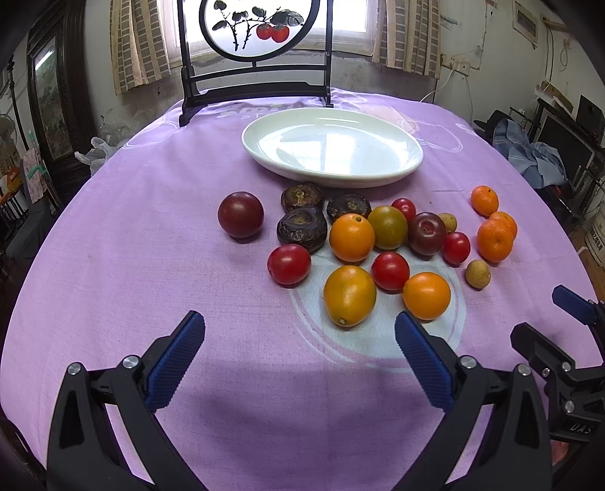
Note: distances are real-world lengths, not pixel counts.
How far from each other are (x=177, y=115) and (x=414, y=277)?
62.9cm

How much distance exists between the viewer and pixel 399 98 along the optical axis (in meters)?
0.939

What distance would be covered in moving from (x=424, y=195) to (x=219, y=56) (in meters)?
1.138

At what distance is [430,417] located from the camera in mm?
105

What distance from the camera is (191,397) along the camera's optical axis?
0.388ft

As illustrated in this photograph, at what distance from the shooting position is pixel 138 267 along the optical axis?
0.184 meters

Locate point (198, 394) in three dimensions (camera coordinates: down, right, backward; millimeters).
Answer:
(96, -66, -121)

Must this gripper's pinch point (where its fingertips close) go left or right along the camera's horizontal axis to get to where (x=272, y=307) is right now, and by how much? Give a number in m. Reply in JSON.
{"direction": "left", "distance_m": 0.019}

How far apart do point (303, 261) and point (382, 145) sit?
0.267m

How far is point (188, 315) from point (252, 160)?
25.1 centimetres

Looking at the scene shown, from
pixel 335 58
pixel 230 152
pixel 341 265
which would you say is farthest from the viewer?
pixel 335 58

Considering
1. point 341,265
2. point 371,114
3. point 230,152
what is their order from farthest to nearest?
point 371,114 → point 230,152 → point 341,265

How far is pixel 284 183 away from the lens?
261 mm

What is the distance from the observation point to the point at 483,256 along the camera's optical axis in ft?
0.618

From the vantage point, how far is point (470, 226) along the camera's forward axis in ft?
0.739

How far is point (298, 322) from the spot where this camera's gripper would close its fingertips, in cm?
3.1

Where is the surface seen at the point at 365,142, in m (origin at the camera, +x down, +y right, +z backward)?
(-0.169, 0.105, -0.331)

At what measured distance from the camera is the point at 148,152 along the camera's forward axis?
334 mm

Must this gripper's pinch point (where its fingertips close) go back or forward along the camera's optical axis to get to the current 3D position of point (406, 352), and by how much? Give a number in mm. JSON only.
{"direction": "back", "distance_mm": 36}

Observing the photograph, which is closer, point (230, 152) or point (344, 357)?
point (344, 357)

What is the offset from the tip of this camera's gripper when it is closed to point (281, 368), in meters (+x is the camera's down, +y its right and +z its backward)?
(0.043, -0.011, -0.005)

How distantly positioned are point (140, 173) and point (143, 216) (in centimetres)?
12.0

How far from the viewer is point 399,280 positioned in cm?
15.9

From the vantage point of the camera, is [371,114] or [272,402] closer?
[272,402]

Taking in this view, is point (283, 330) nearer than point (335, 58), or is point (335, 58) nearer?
point (283, 330)

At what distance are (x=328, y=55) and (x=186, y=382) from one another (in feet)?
1.934

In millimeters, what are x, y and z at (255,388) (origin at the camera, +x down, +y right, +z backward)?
(89, -27, -126)
